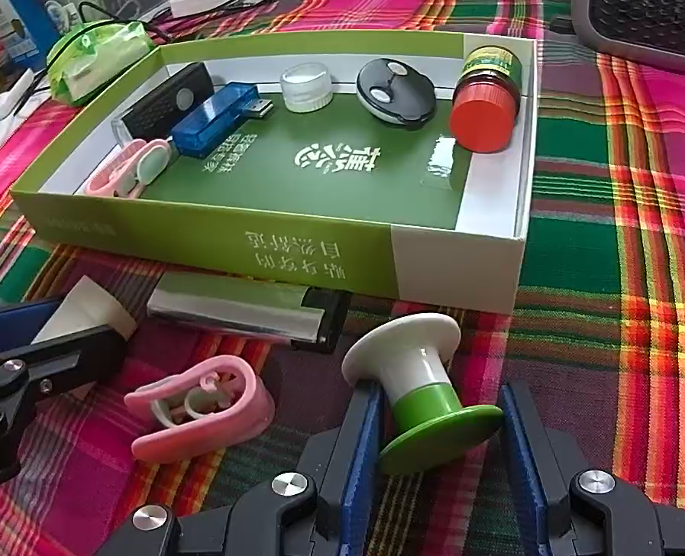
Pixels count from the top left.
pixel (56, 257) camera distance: 22.4 cm
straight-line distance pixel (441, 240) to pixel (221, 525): 9.0 cm
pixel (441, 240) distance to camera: 12.6 cm
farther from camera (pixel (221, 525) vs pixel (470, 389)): pixel (470, 389)
